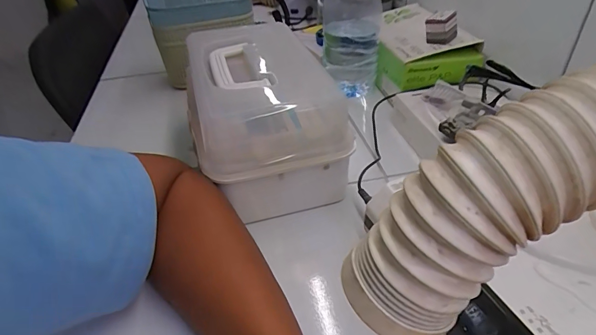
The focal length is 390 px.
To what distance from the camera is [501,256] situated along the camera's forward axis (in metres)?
0.17

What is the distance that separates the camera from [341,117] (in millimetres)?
381

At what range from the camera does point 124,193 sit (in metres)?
0.28

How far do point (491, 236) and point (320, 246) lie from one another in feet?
1.02

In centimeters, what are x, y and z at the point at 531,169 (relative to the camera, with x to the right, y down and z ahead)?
(9.2, 0.1, 15.4)

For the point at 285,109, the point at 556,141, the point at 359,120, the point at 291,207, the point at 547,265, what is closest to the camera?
the point at 556,141

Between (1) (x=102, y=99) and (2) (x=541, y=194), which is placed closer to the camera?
(2) (x=541, y=194)

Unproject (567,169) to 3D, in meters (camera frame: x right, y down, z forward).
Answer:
(0.105, 0.001, 0.151)

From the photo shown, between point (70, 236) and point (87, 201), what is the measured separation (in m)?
0.03

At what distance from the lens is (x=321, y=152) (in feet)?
1.24

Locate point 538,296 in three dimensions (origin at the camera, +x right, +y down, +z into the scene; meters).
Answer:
(0.155, 0.083, 0.250)

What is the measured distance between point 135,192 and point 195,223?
5.1 centimetres

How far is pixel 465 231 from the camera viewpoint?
6.38 inches

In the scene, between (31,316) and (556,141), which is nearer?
(556,141)

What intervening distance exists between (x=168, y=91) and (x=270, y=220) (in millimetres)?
403

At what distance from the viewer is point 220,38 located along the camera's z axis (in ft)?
1.67

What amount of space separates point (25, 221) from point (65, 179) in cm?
4.2

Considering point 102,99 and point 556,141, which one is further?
point 102,99

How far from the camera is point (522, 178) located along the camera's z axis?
153 millimetres

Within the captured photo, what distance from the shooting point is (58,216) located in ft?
0.76

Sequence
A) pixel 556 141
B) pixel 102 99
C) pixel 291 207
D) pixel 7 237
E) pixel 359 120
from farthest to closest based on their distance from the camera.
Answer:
pixel 102 99
pixel 359 120
pixel 291 207
pixel 7 237
pixel 556 141

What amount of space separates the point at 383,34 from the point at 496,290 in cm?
43.9

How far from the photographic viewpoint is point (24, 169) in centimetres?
21.6
